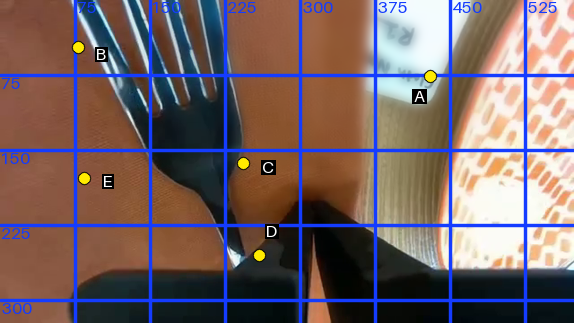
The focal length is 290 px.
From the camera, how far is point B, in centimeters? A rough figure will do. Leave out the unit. 7
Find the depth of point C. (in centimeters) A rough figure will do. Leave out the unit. 9
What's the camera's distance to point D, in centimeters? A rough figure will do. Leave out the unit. 6
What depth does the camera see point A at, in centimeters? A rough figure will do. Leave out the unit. 9
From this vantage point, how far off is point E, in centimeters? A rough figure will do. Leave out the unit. 9
